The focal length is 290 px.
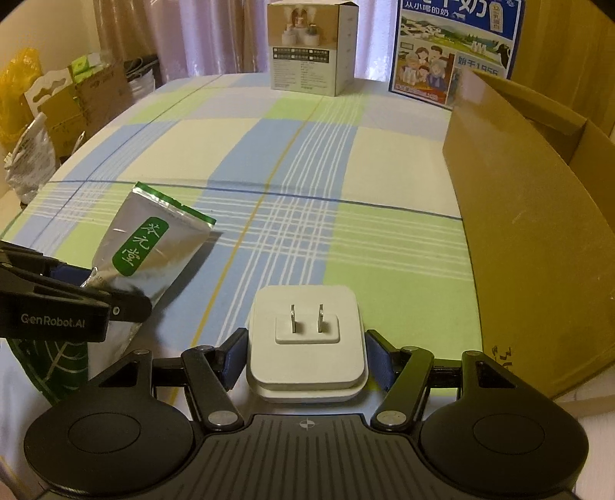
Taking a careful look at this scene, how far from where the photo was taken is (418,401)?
2.50 inches

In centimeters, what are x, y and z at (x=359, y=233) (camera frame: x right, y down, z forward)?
(4.5, -2.8, 24.3)

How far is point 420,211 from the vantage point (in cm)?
26.1

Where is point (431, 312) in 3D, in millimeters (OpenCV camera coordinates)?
(90, 34, 193)

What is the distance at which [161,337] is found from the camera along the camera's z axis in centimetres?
18.0

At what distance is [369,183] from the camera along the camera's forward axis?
286mm

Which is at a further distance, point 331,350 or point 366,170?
point 366,170

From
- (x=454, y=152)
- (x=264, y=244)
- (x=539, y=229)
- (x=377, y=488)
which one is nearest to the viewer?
(x=377, y=488)

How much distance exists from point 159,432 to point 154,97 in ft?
2.285

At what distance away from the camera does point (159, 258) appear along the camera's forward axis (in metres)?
0.181

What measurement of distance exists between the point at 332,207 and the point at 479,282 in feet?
0.479

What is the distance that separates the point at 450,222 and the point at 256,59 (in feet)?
4.539

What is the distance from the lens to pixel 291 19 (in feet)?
1.153

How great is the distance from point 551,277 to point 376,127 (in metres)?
0.339

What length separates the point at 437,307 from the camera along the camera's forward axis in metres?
0.196

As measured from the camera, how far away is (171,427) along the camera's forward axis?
5.0 cm

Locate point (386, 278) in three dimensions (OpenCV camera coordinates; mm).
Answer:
(60, 9, 213)

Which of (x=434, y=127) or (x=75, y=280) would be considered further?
(x=434, y=127)

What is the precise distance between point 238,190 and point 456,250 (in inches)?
8.56

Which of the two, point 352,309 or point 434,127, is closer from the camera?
point 352,309

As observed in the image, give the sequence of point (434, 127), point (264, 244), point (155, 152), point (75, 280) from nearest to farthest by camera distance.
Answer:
1. point (75, 280)
2. point (264, 244)
3. point (155, 152)
4. point (434, 127)

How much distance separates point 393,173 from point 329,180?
74 millimetres

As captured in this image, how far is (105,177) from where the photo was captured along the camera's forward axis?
31.2 cm
